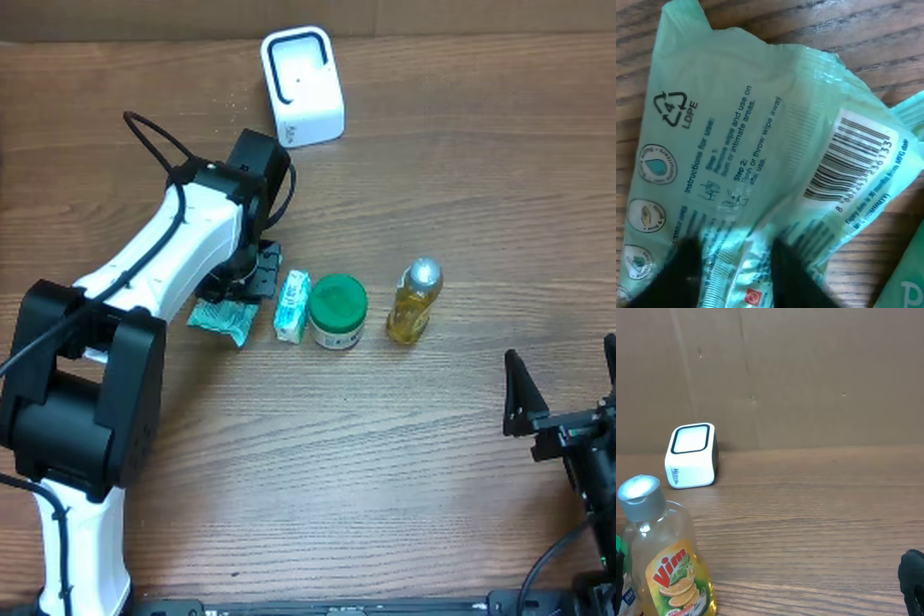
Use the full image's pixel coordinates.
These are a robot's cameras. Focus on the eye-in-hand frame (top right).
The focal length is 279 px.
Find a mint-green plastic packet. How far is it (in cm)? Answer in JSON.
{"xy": [749, 146], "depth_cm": 7.5}
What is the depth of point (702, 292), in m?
0.096
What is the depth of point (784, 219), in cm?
8.4
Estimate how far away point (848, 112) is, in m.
0.071
